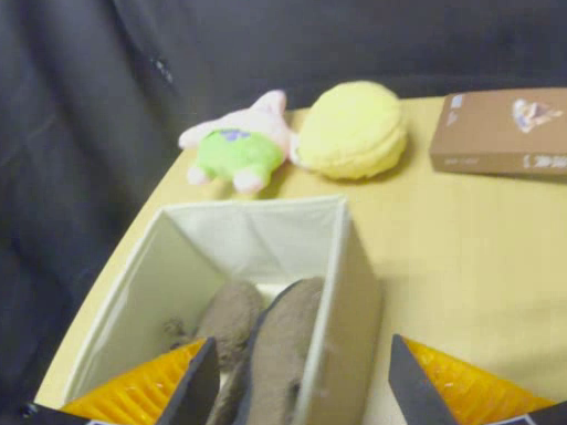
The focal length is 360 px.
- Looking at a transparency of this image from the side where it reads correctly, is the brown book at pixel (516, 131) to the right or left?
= right
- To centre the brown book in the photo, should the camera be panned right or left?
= right
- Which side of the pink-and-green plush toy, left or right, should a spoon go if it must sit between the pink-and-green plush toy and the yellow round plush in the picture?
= right
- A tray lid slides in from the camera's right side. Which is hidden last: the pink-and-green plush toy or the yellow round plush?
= the pink-and-green plush toy
